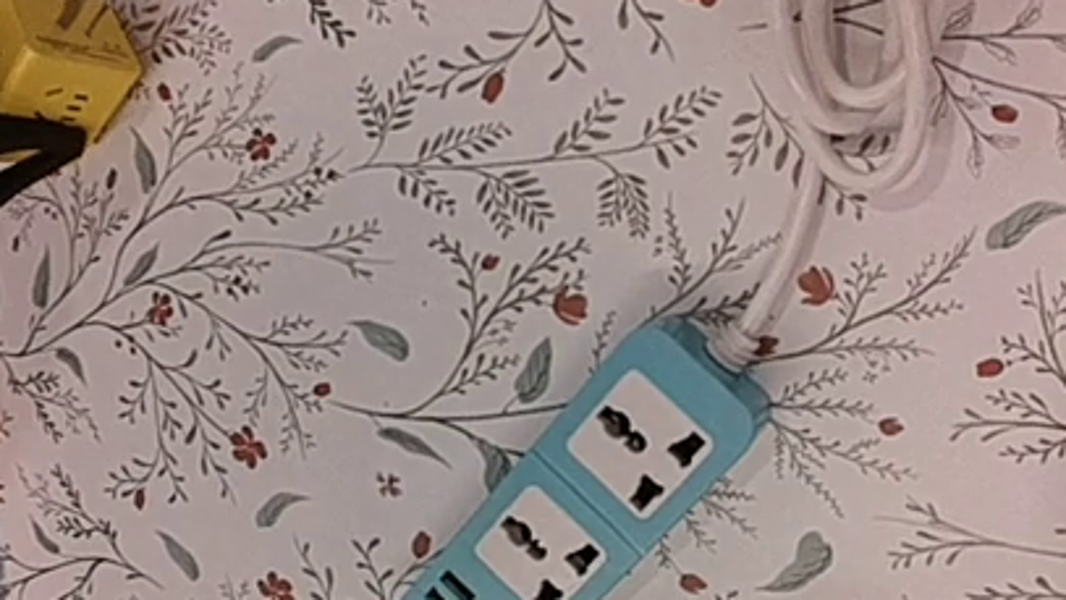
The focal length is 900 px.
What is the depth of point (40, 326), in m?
0.39
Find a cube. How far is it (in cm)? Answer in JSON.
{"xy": [43, 51], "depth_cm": 28.6}
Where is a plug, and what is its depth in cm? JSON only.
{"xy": [656, 431], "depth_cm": 26.2}
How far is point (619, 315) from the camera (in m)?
0.29
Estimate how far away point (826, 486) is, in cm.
27.7
